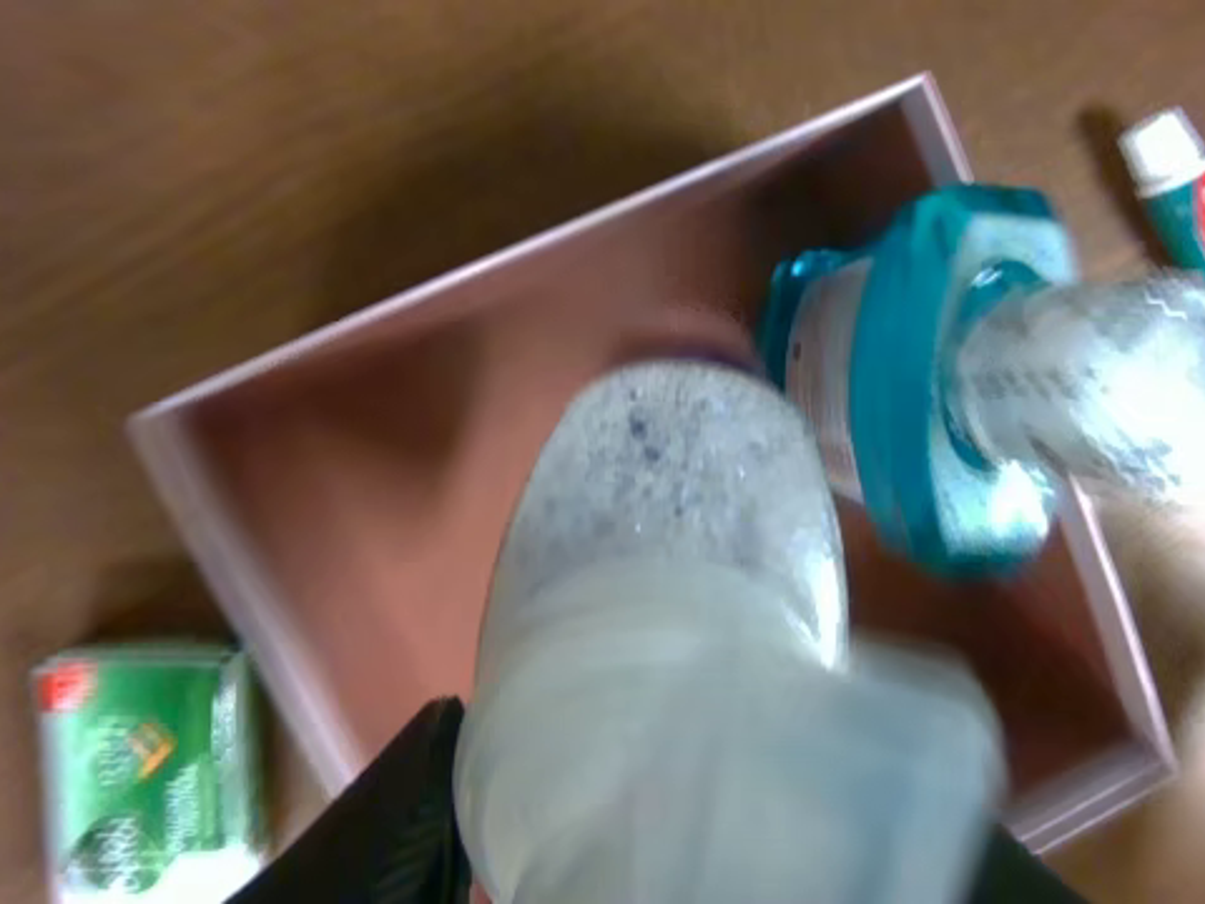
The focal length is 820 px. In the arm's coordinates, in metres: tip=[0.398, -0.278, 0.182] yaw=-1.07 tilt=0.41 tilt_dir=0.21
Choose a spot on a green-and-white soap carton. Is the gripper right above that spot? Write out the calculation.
Green-and-white soap carton: pixel (149, 739)
Spot straight below the gripper: (595, 516)
Offset right in the picture ≈ -0.134 m
Offset up in the picture ≈ -0.063 m
Picture right, in the arm's axes = (cos(yaw), sin(yaw)) = (cos(-1.07), sin(-1.07)) = (0.480, -0.877)
Picture up, in the arm's axes = (-sin(yaw), cos(yaw)) = (0.877, 0.480)
Move = offset right · picture right + offset up · picture up = -0.134 · (0.480, -0.877) + (-0.063) · (0.877, 0.480) = (-0.120, 0.087) m
Goal = tip + move = (0.398, -0.278) + (-0.120, 0.087) = (0.278, -0.191) m
Length of the move = √((-0.120)² + 0.087²) = 0.148 m
Lined up (within 0.02 m)? 0.148 ≥ 0.02, so no
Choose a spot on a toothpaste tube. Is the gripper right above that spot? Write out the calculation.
Toothpaste tube: pixel (1188, 192)
Spot straight below the gripper: (595, 516)
Offset right in the picture ≈ 0.202 m
Offset up in the picture ≈ 0.114 m
Picture right, in the arm's axes = (cos(yaw), sin(yaw)) = (cos(-1.07), sin(-1.07)) = (0.480, -0.877)
Picture up, in the arm's axes = (-sin(yaw), cos(yaw)) = (0.877, 0.480)
Move = offset right · picture right + offset up · picture up = 0.202 · (0.480, -0.877) + 0.114 · (0.877, 0.480) = (0.197, -0.122) m
Goal = tip + move = (0.398, -0.278) + (0.197, -0.122) = (0.595, -0.400) m
Length of the move = √(0.197² + (-0.122)²) = 0.232 m
Lined up (within 0.02 m)? 0.232 ≥ 0.02, so no
